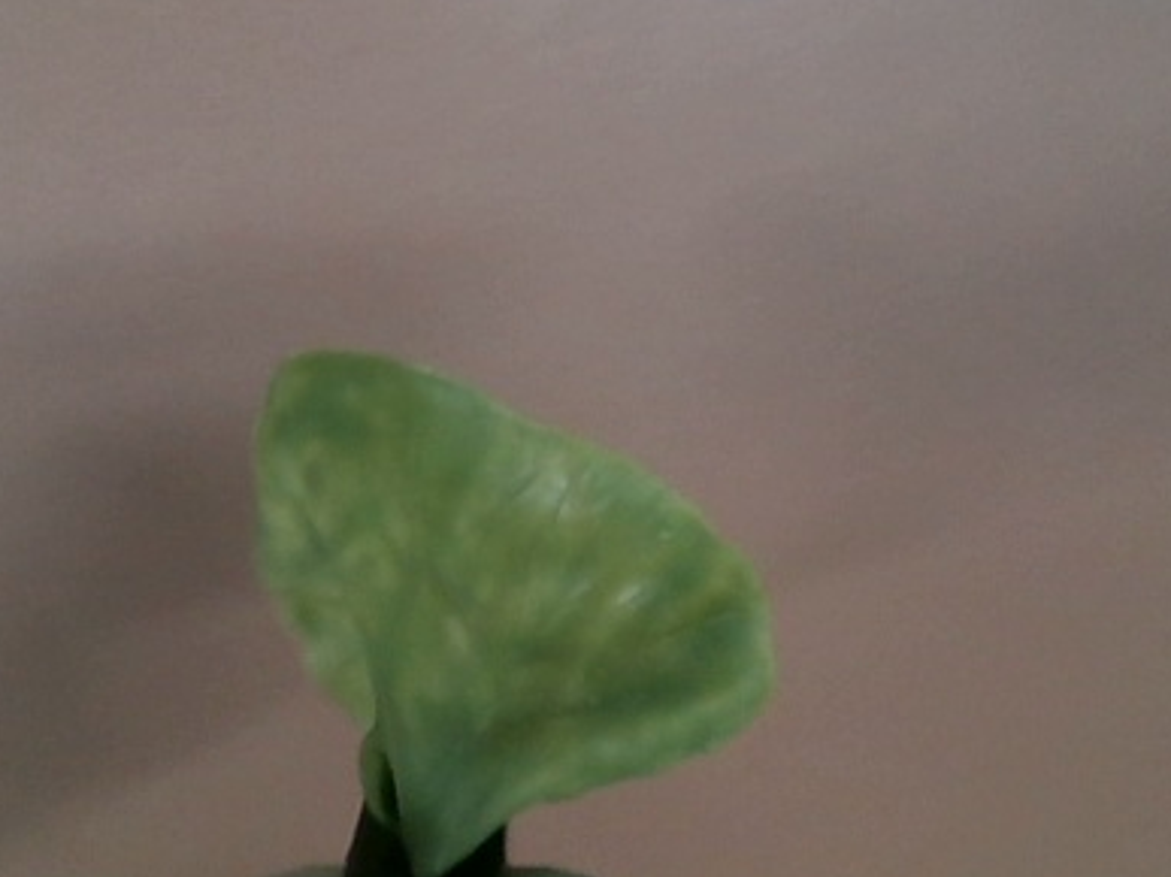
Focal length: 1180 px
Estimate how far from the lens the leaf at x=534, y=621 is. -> 0.13 meters
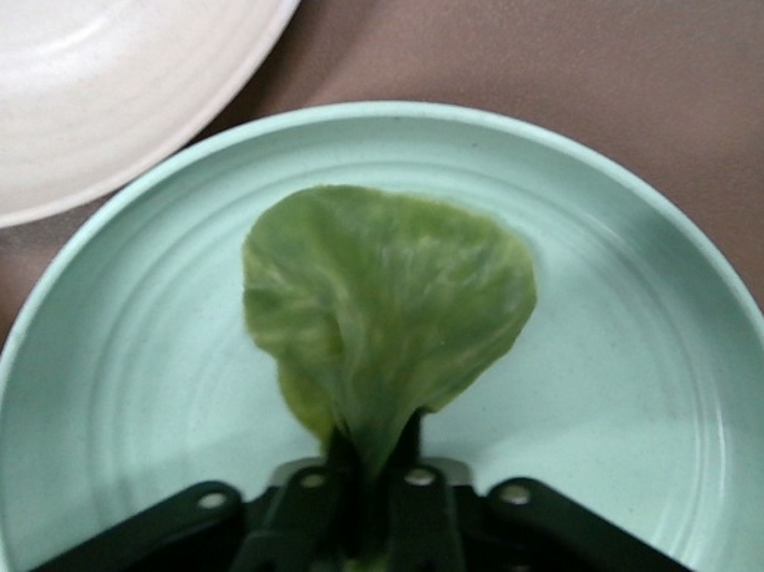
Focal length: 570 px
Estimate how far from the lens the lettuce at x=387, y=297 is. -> 0.14 meters
